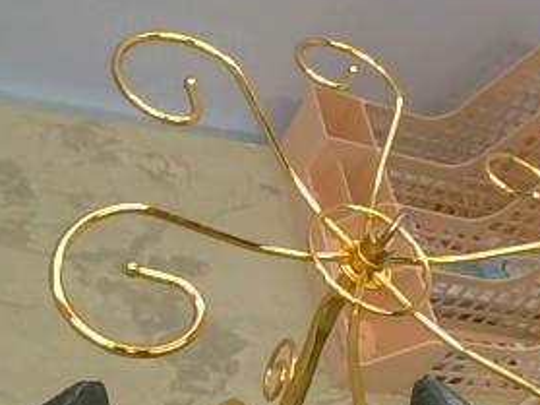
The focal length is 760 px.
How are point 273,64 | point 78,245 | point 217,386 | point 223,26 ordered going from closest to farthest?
point 217,386 → point 78,245 → point 223,26 → point 273,64

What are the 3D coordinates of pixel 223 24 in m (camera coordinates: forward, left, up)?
(0.781, 0.046, 0.178)

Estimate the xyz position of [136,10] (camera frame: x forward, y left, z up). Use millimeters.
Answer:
(745, 127, 182)

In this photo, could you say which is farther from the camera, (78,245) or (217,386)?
(78,245)

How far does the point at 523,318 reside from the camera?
0.793 m

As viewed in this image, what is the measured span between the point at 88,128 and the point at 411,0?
36.5 centimetres

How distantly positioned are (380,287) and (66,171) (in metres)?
0.477

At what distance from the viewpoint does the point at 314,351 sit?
0.326 metres

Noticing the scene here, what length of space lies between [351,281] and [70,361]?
34.5cm

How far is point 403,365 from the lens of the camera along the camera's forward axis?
65.7cm

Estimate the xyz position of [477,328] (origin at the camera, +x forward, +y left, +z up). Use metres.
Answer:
(0.787, -0.221, -0.134)

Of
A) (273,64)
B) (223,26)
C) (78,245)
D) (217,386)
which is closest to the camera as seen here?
(217,386)

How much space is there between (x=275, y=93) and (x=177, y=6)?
16.5 centimetres

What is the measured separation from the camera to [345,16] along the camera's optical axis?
2.663ft

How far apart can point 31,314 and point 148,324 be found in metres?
0.095

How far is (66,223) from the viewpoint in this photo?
2.203ft

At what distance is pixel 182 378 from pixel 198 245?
152 millimetres

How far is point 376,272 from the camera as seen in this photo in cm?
30.3

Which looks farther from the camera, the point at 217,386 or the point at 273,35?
the point at 273,35

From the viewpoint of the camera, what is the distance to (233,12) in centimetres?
77.4

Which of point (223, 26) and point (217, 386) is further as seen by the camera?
point (223, 26)

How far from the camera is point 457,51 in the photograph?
0.888 metres

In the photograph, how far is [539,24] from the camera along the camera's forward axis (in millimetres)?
889
